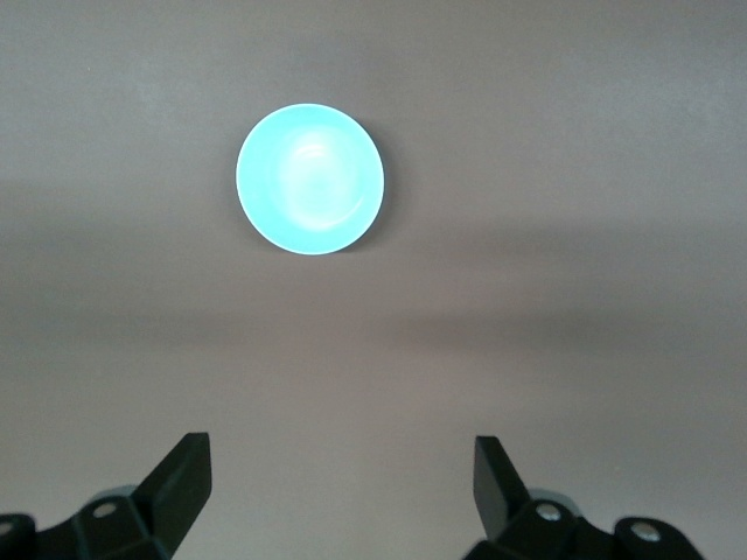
The blue bowl at pixel (x=309, y=172), left or right of the fingertips, and how much (inches)? Answer in JSON. Use signs: + is right. -> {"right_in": -1.8}
I'd like the distance from the camera to the blue bowl at pixel (x=309, y=172). Use inches. Answer in JSON. -> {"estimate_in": 15.8}
Looking through the wrist camera, do I go up or down to face the blue bowl at pixel (x=309, y=172) head-on? Answer in JSON. -> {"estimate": "up"}
